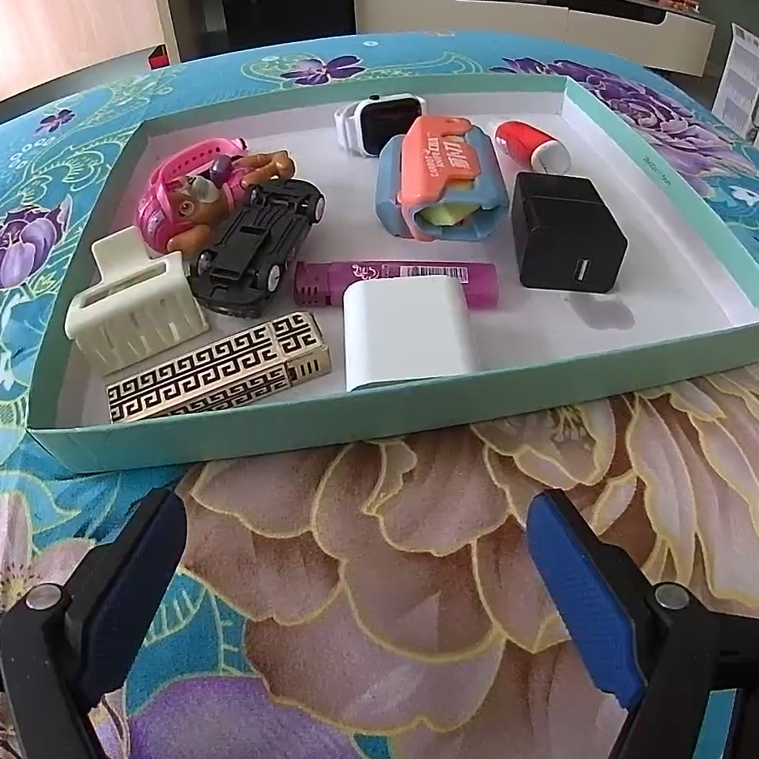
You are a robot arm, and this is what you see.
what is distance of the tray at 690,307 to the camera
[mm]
187 mm from the camera.

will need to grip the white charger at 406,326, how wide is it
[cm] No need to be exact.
That'd be about 4 cm.

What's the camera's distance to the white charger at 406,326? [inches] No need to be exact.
Close to 6 in.

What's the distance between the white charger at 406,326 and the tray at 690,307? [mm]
Roughly 140 mm in a straight line.

